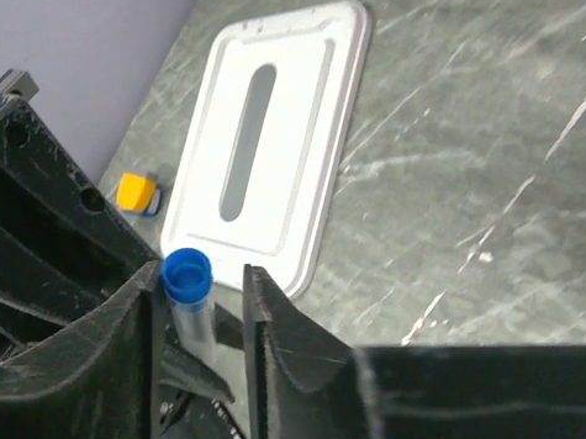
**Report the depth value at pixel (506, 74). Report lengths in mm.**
About 415 millimetres.

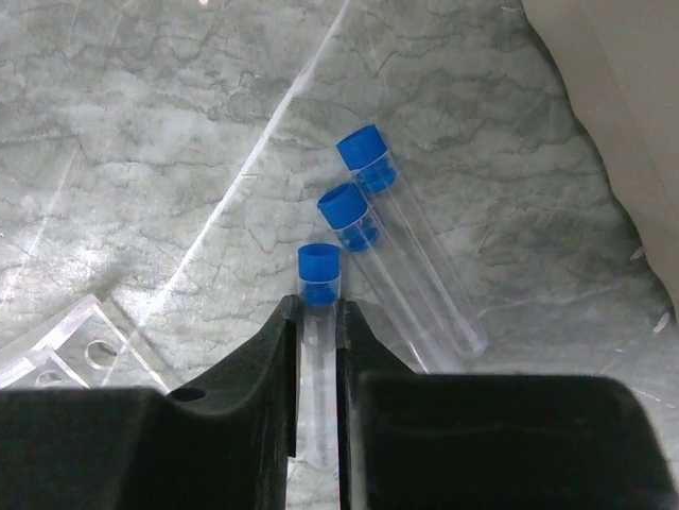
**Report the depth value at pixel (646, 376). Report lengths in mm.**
About 175 millimetres.

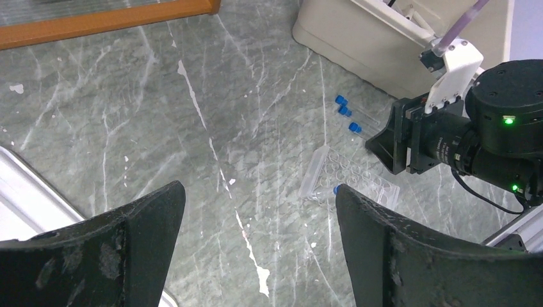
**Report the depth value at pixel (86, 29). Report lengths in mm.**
About 324 millimetres.

